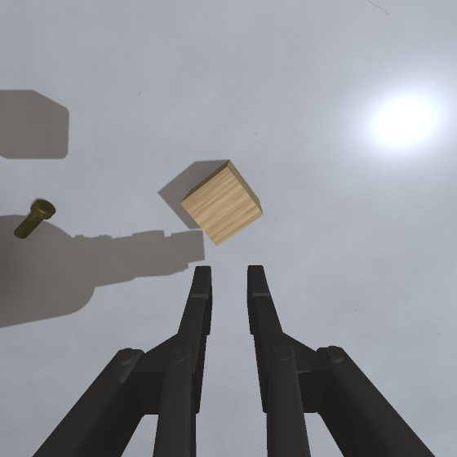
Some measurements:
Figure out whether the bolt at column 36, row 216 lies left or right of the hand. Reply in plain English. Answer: Looks like left.
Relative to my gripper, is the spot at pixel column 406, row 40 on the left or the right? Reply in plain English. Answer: Right for the spot at pixel column 406, row 40.
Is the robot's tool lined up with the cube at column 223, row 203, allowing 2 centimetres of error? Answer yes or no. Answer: no
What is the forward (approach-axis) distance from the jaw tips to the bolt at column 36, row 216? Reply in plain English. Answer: 4.9 centimetres more.
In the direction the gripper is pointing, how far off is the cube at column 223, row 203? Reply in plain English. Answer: 2.3 centimetres ahead.
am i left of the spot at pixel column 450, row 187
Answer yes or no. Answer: yes
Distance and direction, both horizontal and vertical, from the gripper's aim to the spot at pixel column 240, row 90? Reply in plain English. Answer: Move 0.6 centimetres right and 8.7 centimetres up to align with the spot at pixel column 240, row 90.
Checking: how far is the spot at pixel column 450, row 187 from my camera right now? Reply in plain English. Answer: I'd estimate 15.3 centimetres.
